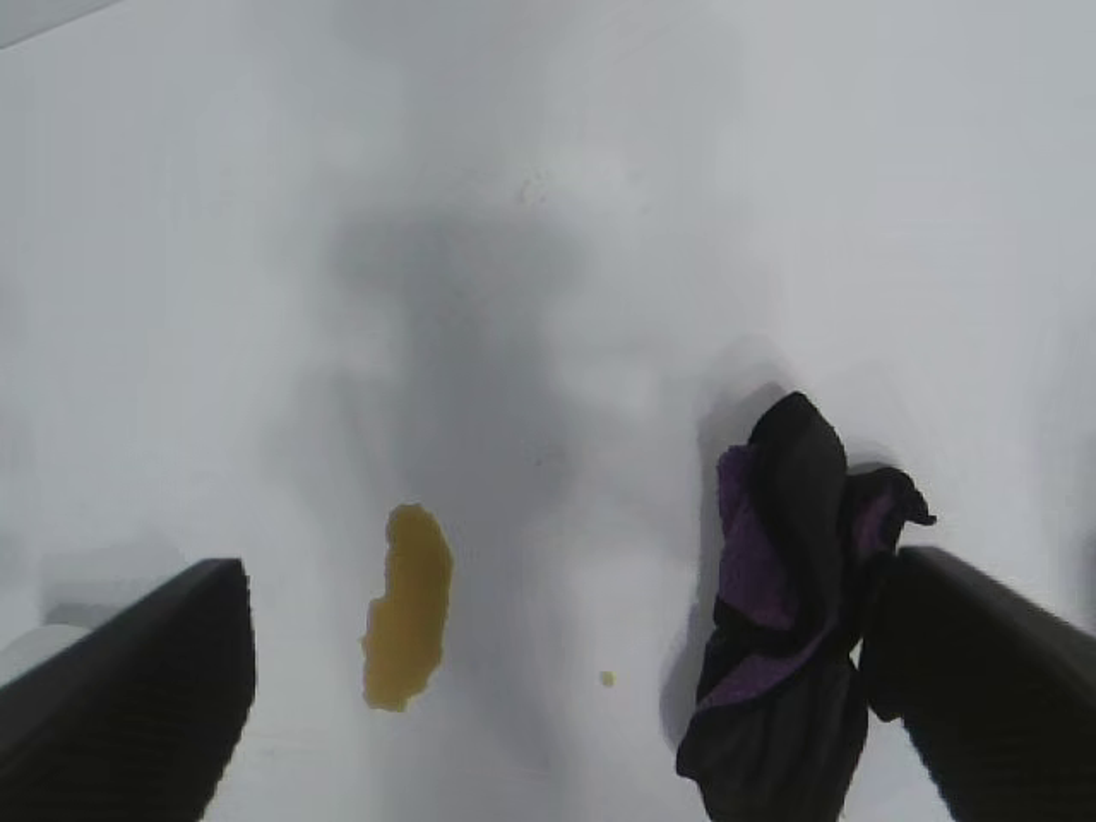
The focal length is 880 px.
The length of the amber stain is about 7.7 cm.
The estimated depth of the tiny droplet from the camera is 29.8 cm.
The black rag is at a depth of 24.1 cm.
